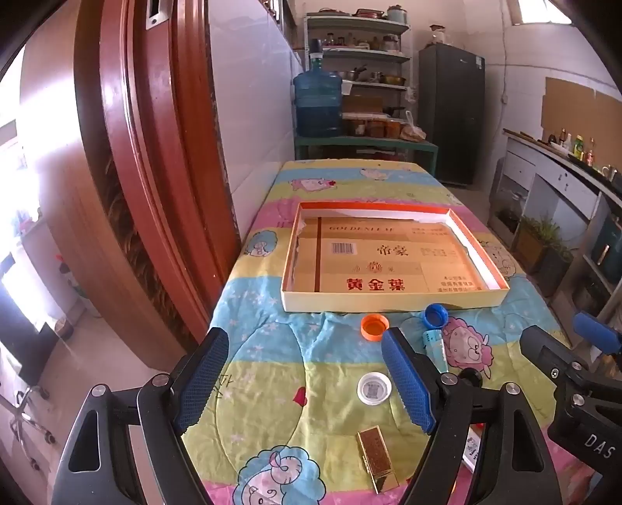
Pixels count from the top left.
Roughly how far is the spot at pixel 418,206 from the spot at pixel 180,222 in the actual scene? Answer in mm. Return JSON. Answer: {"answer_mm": 409}
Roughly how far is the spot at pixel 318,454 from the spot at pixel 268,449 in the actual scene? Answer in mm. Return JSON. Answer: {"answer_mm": 43}
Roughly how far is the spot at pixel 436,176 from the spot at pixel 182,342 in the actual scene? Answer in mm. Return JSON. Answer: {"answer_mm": 2437}
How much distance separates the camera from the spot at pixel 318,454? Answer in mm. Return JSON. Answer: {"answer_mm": 152}
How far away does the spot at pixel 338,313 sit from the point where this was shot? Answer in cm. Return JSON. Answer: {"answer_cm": 26.8}
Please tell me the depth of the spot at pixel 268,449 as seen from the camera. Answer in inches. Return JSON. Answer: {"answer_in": 6.1}
